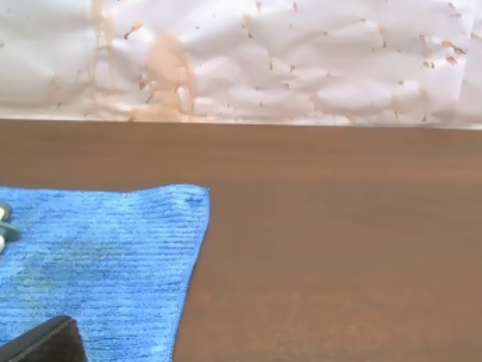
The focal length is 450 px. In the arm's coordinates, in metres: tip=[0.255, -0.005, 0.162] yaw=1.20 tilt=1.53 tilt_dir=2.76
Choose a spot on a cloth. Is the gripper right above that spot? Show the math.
Cloth: pixel (97, 266)
Spot straight below the gripper: below the picture
Gap right in the picture: about -0.156 m
Gap up in the picture: about 0.201 m
Picture right, in the arm's axes = (cos(yaw), sin(yaw)) = (cos(1.20), sin(1.20)) = (0.362, 0.932)
Picture up, in the arm's axes = (-sin(yaw), cos(yaw)) = (-0.932, 0.362)
Move = gap right * picture right + gap up * picture up = -0.156 * (0.362, 0.932) + 0.201 * (-0.932, 0.362) = (-0.244, -0.073) m
New position = tip + move = (0.255, -0.005) + (-0.244, -0.073) = (0.011, -0.078) m
Length of the move = sqrt((-0.244)^2 + (-0.073)^2) = 0.255 m
Lined up (within 0.02 m)? 0.255 >= 0.02, so no
